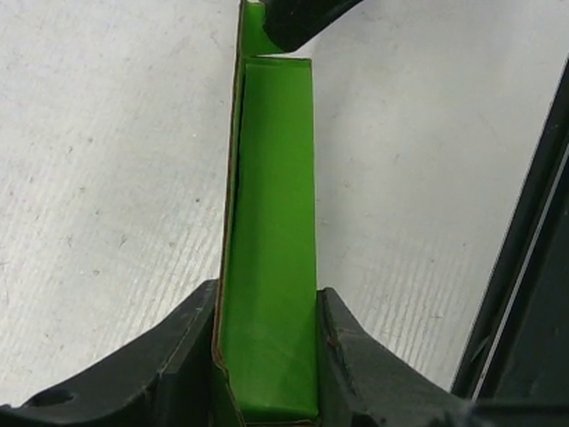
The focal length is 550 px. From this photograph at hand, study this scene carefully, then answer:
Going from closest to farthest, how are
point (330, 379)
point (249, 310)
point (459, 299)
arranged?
point (330, 379) → point (249, 310) → point (459, 299)

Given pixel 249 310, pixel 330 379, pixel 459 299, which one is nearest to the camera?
pixel 330 379

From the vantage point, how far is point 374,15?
0.266 meters

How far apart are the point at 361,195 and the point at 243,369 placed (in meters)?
0.149

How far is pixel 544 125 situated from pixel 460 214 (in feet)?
0.197

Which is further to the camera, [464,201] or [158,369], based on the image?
[464,201]

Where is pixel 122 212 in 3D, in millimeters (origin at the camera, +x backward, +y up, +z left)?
(-256, 0, 76)

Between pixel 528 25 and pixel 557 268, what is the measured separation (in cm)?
11.8

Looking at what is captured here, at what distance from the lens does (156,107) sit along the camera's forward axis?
0.261m

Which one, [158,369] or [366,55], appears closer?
[158,369]

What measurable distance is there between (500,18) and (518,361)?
0.163m

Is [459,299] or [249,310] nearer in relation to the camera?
[249,310]

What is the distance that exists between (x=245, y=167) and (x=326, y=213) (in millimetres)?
105

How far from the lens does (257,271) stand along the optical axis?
136 millimetres

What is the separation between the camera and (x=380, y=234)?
0.830ft

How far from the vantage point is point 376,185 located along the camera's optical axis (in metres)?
0.256

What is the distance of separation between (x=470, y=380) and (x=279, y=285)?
0.153m

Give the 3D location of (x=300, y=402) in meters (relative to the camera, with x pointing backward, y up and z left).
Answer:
(-0.117, -0.041, -0.003)

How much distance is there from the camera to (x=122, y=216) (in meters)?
0.255

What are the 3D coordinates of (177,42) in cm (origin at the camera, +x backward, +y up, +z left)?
(-26.5, 8.2, 5.2)

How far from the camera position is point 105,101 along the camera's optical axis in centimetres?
26.2

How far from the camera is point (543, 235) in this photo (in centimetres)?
25.3

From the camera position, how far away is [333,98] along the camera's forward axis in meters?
0.261
